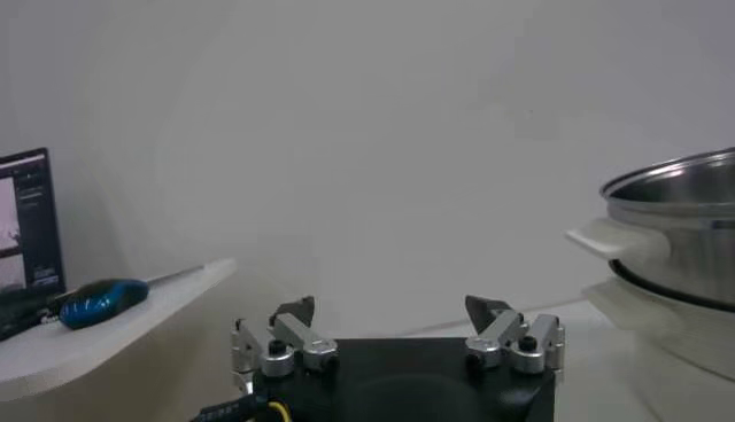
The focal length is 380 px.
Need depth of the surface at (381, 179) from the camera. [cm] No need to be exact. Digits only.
62

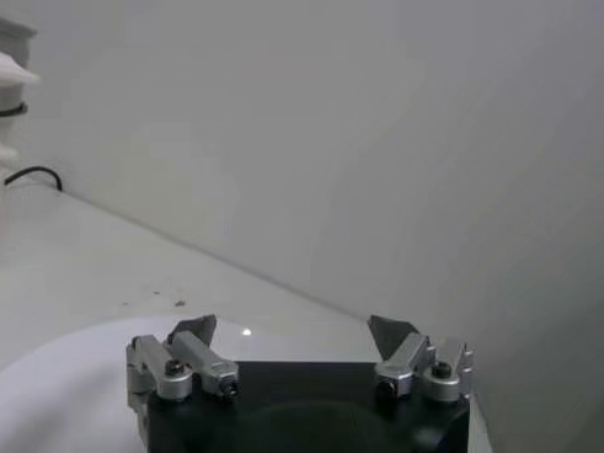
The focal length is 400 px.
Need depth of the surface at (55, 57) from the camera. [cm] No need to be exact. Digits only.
57

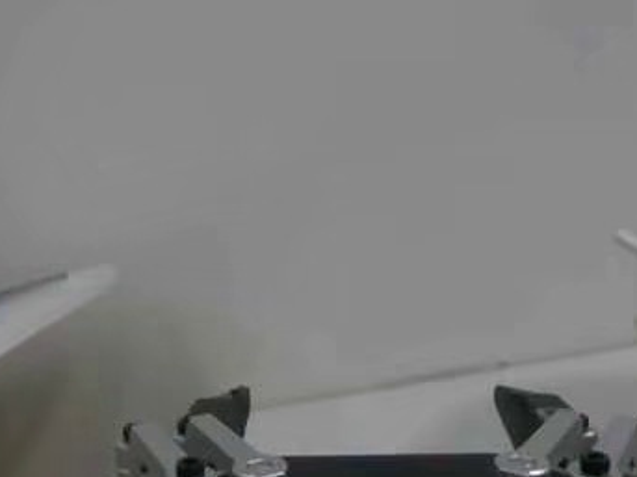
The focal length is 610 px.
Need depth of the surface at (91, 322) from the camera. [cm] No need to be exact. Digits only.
70

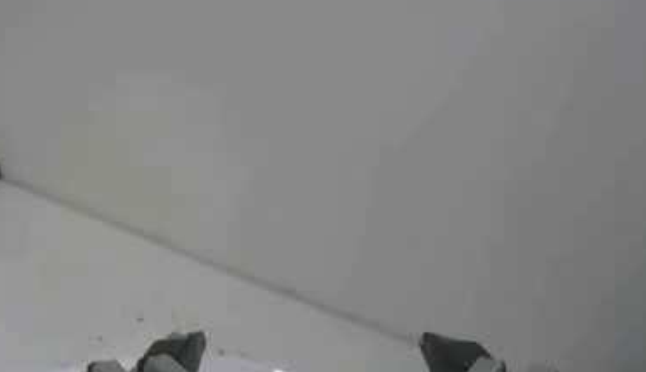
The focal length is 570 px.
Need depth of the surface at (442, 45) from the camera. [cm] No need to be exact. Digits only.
48

